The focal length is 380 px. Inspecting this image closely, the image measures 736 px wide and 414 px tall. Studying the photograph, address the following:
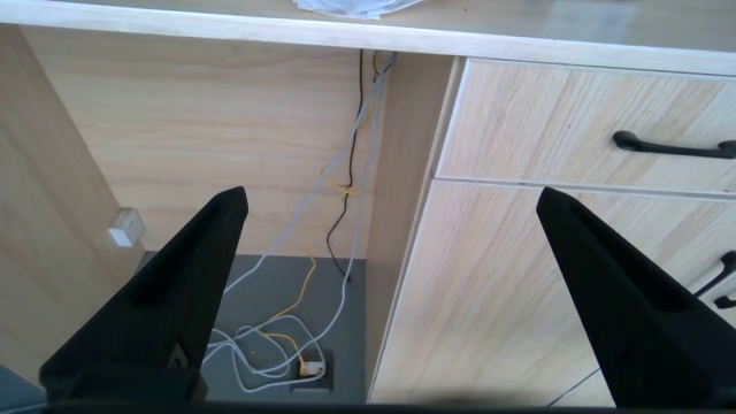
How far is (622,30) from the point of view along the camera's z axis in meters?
0.305

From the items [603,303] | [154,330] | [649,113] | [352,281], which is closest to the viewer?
[154,330]

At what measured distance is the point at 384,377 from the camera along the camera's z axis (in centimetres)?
77.4

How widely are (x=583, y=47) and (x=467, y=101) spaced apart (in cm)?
8.9

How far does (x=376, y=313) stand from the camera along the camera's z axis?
0.779 m

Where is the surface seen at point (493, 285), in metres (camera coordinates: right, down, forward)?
(0.167, 0.093, 0.521)

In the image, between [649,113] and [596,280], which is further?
[649,113]

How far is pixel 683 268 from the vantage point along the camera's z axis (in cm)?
49.5

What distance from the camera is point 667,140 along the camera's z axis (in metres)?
0.344

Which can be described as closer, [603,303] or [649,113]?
[603,303]

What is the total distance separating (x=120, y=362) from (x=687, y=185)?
484 millimetres

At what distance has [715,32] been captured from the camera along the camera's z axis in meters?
0.323

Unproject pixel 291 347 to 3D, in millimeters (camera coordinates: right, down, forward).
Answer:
(-222, 366, 1071)

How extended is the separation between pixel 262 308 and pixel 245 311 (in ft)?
0.165

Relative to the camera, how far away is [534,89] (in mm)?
304

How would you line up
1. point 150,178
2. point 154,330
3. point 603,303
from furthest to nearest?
point 150,178, point 603,303, point 154,330

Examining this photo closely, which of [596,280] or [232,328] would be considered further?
[232,328]

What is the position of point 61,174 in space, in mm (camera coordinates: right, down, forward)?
(-698, -98, 855)

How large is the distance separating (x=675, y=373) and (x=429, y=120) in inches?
12.40

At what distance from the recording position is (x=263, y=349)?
1066mm

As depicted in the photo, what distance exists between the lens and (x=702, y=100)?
315mm

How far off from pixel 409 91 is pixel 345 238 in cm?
74.0

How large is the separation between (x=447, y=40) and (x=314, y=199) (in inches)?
32.58
